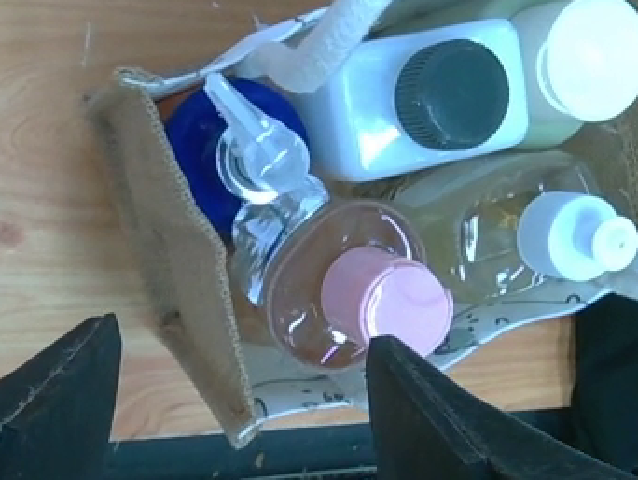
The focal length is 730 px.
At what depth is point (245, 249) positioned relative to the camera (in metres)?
0.25

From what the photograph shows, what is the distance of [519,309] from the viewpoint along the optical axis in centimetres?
28.9

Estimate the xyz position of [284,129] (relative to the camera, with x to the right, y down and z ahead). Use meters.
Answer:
(-0.011, -0.033, 0.217)

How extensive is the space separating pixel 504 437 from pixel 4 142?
1.061ft

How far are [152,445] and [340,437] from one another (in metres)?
0.12

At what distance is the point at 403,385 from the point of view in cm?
11.7

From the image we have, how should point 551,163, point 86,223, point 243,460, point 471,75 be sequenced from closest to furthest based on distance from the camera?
point 471,75, point 551,163, point 86,223, point 243,460

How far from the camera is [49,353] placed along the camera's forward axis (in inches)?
4.74

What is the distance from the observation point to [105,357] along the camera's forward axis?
136 mm

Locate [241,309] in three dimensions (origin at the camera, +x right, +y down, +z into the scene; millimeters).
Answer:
(-28, 25, 264)

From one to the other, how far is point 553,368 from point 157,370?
0.26 metres

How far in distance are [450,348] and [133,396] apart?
193 millimetres

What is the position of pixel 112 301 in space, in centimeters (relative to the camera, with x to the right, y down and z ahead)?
(-11.0, 3.3, 38.1)

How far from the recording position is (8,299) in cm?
36.1

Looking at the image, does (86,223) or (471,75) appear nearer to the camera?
(471,75)

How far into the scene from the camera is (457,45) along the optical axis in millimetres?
236

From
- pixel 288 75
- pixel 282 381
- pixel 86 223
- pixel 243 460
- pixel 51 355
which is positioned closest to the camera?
pixel 51 355

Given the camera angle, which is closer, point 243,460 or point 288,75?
point 288,75

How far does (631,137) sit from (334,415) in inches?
8.87

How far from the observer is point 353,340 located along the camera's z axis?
0.731ft

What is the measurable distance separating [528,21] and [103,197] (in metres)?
0.22

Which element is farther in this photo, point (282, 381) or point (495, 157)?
point (495, 157)

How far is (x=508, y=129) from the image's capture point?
0.858ft
